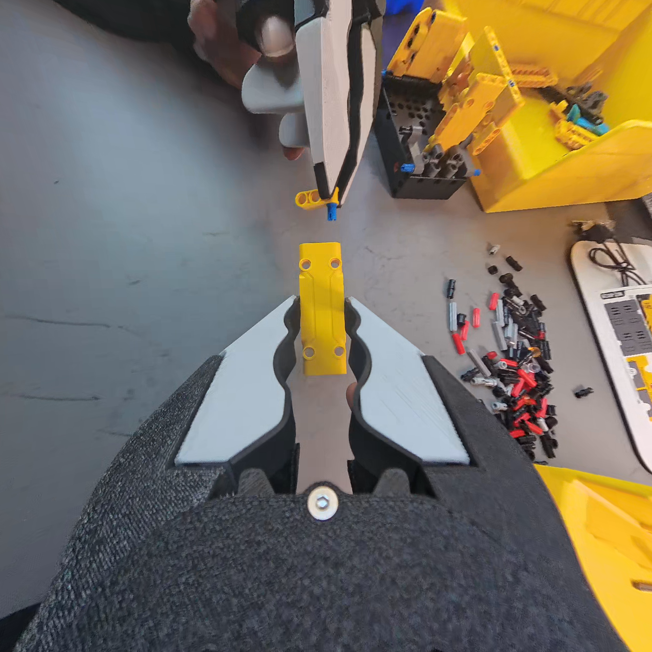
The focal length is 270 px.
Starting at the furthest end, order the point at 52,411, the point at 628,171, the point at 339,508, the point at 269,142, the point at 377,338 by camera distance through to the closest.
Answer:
the point at 628,171 > the point at 269,142 > the point at 52,411 > the point at 377,338 > the point at 339,508

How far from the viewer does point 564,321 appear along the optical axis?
25.2 centimetres

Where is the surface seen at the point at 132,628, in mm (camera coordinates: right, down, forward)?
(-27, 42, 38)

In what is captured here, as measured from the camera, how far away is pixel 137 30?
0.622 feet

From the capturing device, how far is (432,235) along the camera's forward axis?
0.231 meters

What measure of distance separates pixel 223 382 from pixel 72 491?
0.111m

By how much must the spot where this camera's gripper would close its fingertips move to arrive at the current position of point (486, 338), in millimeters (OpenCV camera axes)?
(130, 25, 68)

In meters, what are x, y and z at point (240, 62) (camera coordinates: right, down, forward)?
(-0.052, -0.159, 0.165)

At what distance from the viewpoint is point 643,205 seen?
349mm

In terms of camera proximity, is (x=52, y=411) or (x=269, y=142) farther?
(x=269, y=142)

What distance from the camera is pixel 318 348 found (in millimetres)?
146

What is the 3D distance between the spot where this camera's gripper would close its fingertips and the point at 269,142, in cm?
14.2

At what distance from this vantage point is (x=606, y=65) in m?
0.343

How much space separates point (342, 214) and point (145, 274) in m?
0.139

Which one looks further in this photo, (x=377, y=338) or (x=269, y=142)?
(x=269, y=142)

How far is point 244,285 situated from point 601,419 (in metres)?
0.312

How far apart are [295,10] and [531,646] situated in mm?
195

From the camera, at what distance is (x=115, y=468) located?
0.201ft

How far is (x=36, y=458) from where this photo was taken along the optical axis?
124 mm

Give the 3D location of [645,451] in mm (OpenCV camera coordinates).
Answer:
(273, 107, 234)

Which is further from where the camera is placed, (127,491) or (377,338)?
(377,338)

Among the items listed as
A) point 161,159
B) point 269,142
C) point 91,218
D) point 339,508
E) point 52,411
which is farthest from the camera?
point 269,142

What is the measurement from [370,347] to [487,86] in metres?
0.185

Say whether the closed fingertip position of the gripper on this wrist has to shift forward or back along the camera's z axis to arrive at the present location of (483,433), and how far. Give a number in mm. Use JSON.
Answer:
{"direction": "back", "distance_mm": 84}

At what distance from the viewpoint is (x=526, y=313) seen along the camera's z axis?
0.769ft

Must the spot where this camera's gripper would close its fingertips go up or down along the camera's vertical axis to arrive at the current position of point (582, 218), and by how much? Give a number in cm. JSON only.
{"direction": "up", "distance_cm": 10.5}

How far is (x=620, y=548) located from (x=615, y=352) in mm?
157
